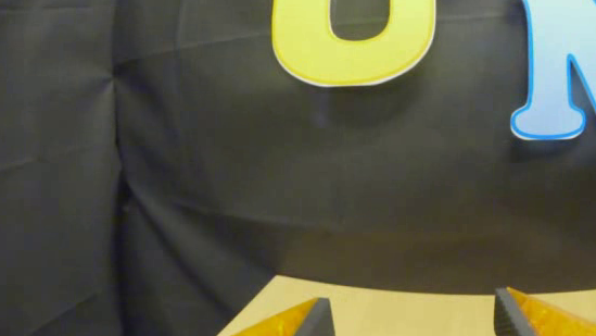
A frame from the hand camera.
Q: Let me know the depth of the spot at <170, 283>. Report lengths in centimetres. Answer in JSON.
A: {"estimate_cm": 88.8}
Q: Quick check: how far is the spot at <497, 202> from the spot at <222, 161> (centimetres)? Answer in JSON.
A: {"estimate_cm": 53.9}
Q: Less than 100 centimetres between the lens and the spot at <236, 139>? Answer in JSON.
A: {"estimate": true}
